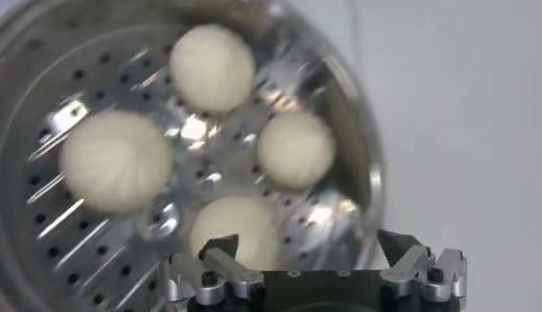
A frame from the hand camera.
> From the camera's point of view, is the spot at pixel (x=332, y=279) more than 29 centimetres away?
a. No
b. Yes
a
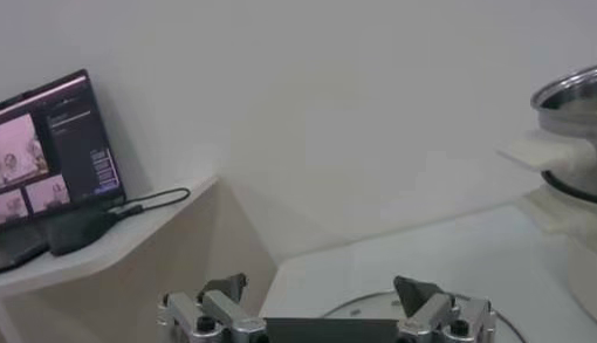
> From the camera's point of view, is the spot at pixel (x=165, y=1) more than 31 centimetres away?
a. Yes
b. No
a
